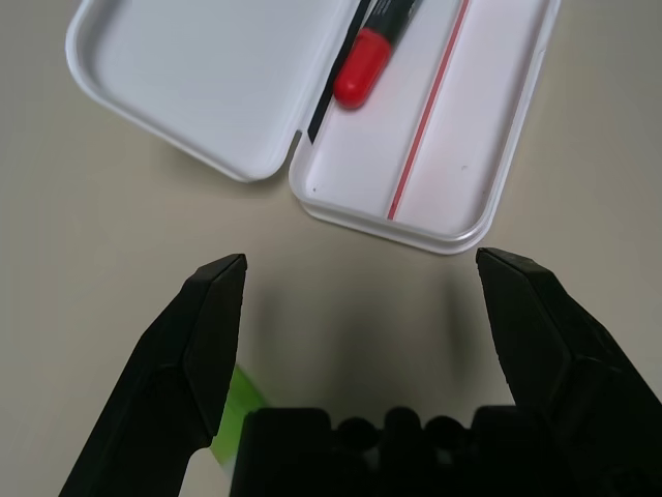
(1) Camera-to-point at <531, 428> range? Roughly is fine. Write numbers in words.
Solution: six centimetres
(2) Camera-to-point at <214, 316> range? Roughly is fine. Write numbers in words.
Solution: ten centimetres
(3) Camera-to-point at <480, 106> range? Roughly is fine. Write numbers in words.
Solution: eighteen centimetres
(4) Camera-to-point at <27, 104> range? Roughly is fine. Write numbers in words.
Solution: twenty-three centimetres
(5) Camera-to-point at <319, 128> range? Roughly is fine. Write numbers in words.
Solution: eighteen centimetres
